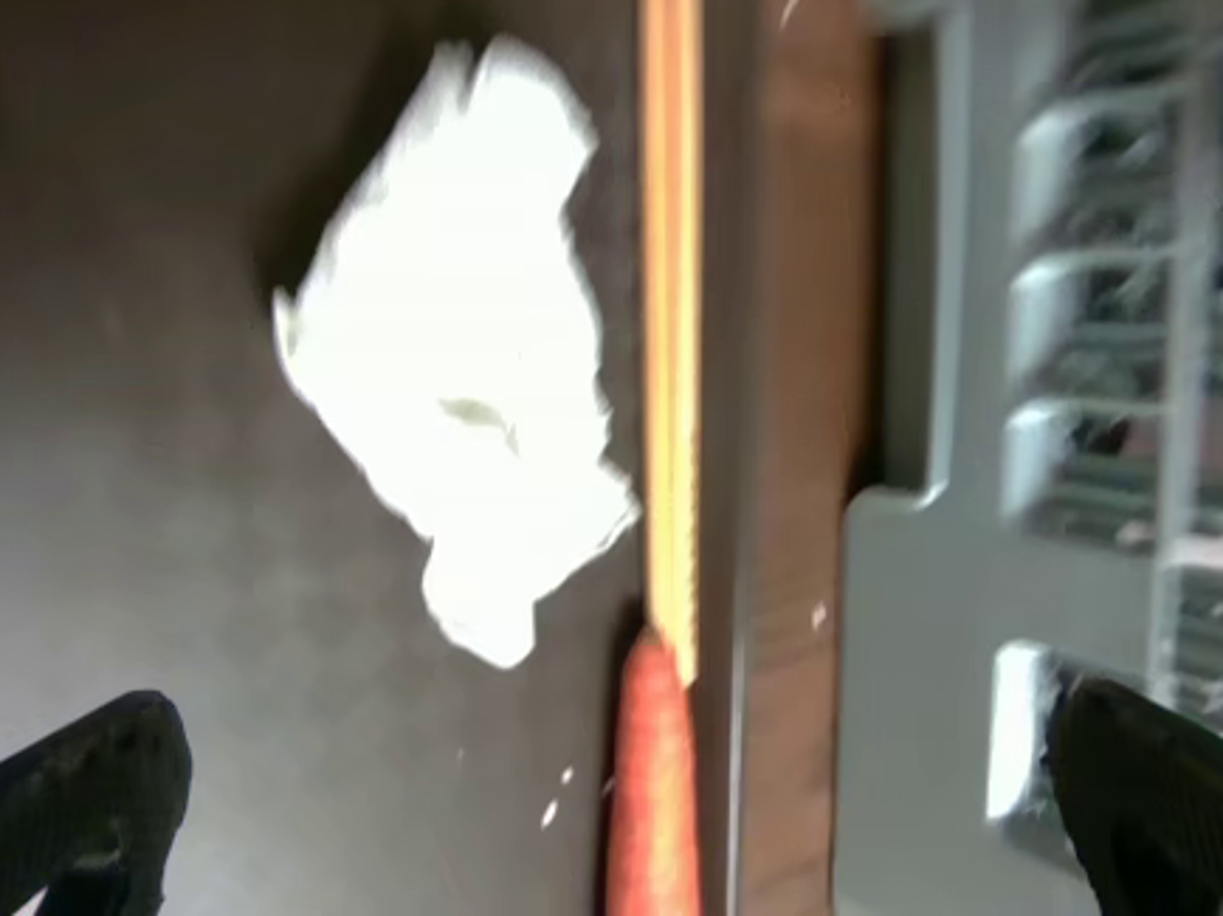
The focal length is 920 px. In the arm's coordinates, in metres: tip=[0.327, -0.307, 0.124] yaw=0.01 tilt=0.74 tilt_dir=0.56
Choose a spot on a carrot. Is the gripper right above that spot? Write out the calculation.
Carrot: at (649, 722)
Going straight down, the gripper lands at: (255, 520)
Offset right in the picture ≈ 0.094 m
Offset up in the picture ≈ -0.063 m
Picture right, in the arm's axes = (cos(yaw), sin(yaw)) = (cos(0.01), sin(0.01)) = (1.000, 0.010)
Picture up, in the arm's axes = (-sin(yaw), cos(yaw)) = (-0.010, 1.000)
Move = offset right × picture right + offset up × picture up = 0.094 × (1.000, 0.010) + (-0.063) × (-0.010, 1.000) = (0.095, -0.062) m
New position = tip + move = (0.327, -0.307) + (0.095, -0.062) = (0.422, -0.369) m
Distance to move = √(0.095² + (-0.062)²) = 0.113 m
Lined up (within 0.02 m)? 0.113 ≥ 0.02, so no
